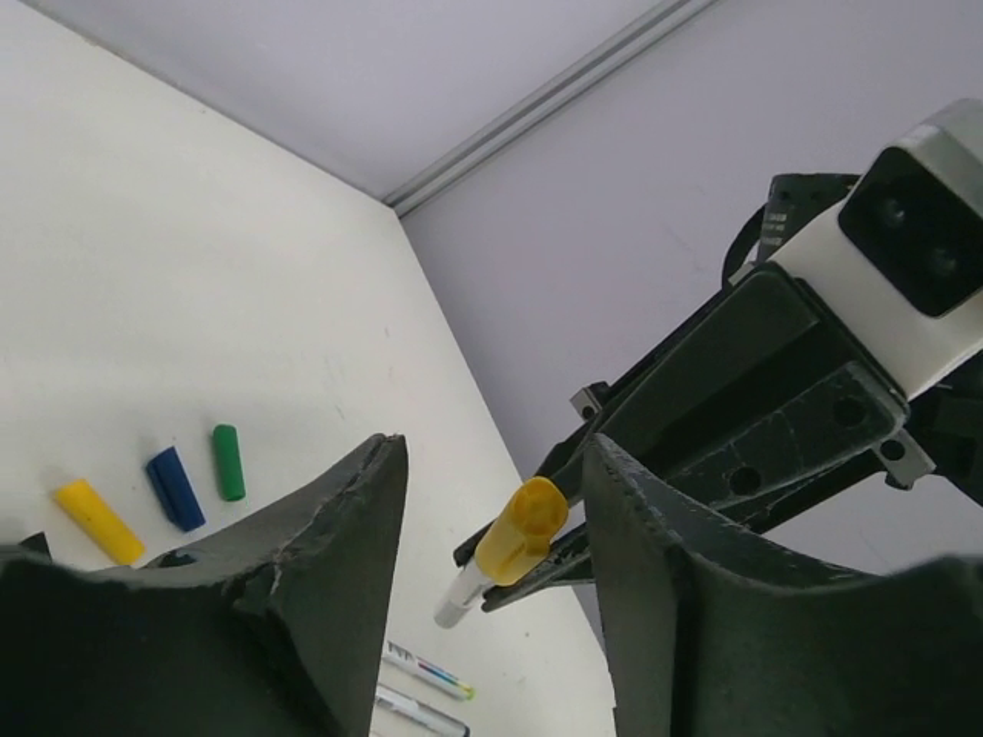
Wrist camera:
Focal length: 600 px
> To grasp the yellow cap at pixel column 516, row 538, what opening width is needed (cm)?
1.3
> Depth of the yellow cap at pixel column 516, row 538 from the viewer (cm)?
12.7
